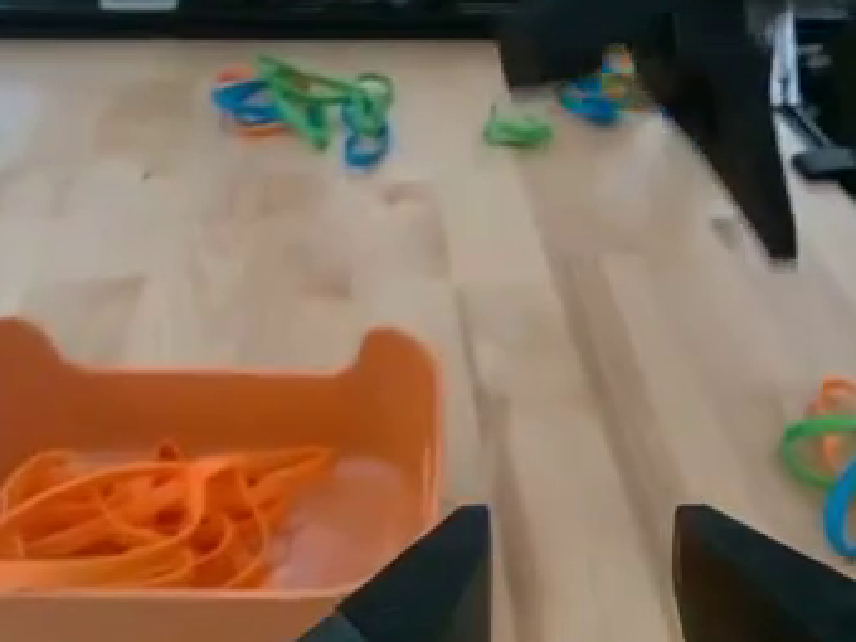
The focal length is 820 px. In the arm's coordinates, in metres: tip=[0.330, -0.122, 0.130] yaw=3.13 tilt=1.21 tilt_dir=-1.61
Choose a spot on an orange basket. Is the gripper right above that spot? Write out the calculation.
Orange basket: pixel (6, 401)
Going straight down, the gripper lands: below the picture
Offset right in the picture ≈ -0.162 m
Offset up in the picture ≈ 0.126 m
Picture right, in the arm's axes = (cos(yaw), sin(yaw)) = (cos(3.13), sin(3.13)) = (-1.000, 0.012)
Picture up, in the arm's axes = (-sin(yaw), cos(yaw)) = (-0.012, -1.000)
Move = offset right × picture right + offset up × picture up = -0.162 × (-1.000, 0.012) + 0.126 × (-0.012, -1.000) = (0.160, -0.128) m
New position = tip + move = (0.330, -0.122) + (0.160, -0.128) = (0.490, -0.250) m
Distance to move = √(0.160² + (-0.128)²) = 0.205 m
Lined up (within 0.02 m)? 0.205 ≥ 0.02, so no
